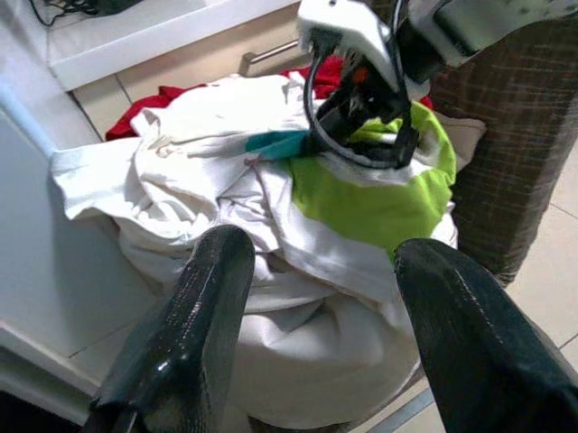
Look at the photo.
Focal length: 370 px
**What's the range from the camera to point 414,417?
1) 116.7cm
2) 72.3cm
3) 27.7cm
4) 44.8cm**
2)

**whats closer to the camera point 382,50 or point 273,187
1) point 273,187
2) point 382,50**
2)

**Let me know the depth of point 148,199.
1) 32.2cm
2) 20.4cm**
1)

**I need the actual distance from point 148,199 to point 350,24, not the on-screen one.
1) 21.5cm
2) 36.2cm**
1)

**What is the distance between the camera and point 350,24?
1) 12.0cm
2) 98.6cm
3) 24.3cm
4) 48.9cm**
3)

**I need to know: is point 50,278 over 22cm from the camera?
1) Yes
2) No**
1)

